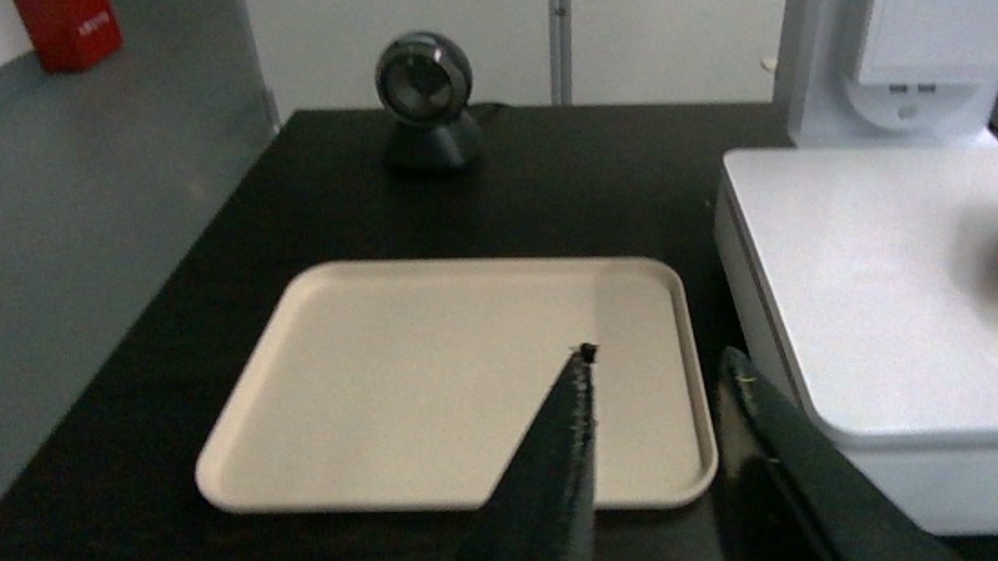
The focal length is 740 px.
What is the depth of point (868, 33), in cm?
56.6
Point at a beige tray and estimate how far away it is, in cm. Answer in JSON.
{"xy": [398, 376], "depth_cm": 49.4}
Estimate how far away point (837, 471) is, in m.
0.074
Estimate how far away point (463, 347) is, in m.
0.517
